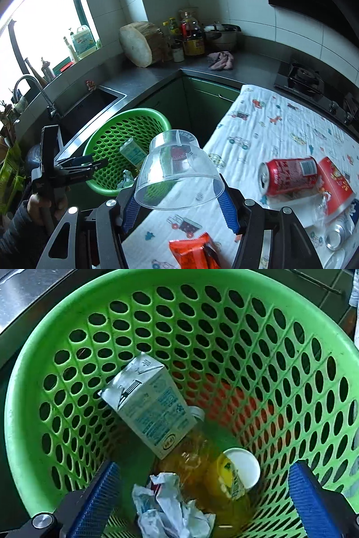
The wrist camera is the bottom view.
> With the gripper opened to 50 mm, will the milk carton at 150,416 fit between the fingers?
Nope.
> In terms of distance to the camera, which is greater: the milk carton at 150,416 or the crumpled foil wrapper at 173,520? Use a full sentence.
Of the milk carton at 150,416 and the crumpled foil wrapper at 173,520, the one farther from the camera is the milk carton.
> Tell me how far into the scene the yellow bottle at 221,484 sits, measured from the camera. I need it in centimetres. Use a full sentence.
From the lens, the yellow bottle at 221,484 is about 29.1 cm away.
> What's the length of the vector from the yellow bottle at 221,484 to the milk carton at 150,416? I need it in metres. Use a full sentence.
As the crow flies, the yellow bottle at 221,484 to the milk carton at 150,416 is 0.105 m.
